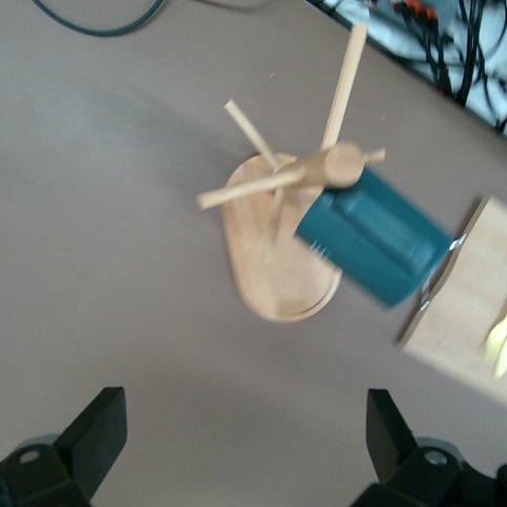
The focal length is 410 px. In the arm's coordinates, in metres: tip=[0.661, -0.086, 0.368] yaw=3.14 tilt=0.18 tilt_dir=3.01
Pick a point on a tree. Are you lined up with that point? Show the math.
Tree: pixel (279, 269)
Spot straight below the gripper: (213, 275)
Gap right in the image ≈ 0.084 m
Gap up in the image ≈ 0.005 m
Image right, in the arm's axes = (cos(yaw), sin(yaw)) = (cos(3.14), sin(3.14)) = (-1.000, 0.002)
Image up, in the arm's axes = (-sin(yaw), cos(yaw)) = (-0.002, -1.000)
Move = gap right · image right + gap up · image up = 0.084 · (-1.000, 0.002) + 0.005 · (-0.002, -1.000) = (-0.084, -0.005) m
Target = tip + move = (0.661, -0.086) + (-0.084, -0.005) = (0.577, -0.091) m
Length of the move = √((-0.084)² + (-0.005)²) = 0.084 m
Lined up (within 0.02 m)? 0.084 ≥ 0.02, so no
